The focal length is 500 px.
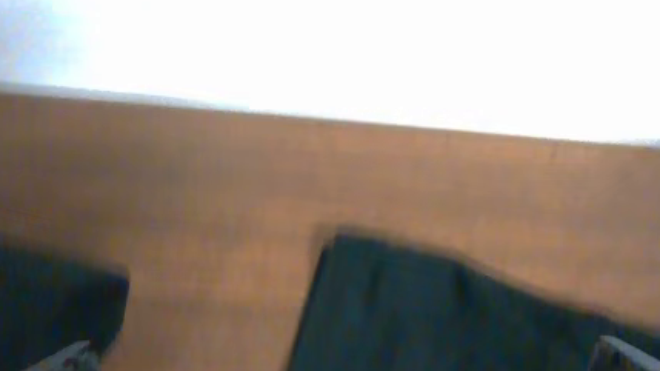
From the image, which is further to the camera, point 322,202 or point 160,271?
point 322,202

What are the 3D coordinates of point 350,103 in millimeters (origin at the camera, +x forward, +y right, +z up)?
(368, 15, 60)

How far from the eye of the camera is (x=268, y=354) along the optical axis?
282 mm

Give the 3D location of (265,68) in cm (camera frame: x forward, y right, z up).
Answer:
(34.2, -4.4, 7.9)

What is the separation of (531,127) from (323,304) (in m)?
0.214

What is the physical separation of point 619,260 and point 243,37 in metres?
0.290

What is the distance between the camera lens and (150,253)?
1.024 feet

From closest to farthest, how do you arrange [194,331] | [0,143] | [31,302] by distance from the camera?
[31,302], [194,331], [0,143]

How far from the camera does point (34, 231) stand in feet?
1.034

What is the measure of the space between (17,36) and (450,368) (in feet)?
1.111

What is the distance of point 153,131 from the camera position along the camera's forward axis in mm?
365

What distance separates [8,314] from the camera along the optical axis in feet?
0.685

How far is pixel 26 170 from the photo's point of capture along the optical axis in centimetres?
33.9

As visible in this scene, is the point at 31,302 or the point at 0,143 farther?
the point at 0,143

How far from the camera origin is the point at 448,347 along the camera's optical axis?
0.954ft

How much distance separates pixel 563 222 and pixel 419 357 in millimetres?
146

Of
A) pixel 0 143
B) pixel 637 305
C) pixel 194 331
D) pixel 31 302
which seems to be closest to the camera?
pixel 31 302

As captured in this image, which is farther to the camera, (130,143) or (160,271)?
(130,143)

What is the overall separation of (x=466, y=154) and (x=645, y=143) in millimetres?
152

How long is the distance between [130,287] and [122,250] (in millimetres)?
26

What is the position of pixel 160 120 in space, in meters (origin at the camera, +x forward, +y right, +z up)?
(0.370, -0.123, 0.047)

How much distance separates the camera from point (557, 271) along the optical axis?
322 mm

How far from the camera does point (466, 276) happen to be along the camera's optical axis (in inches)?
12.44
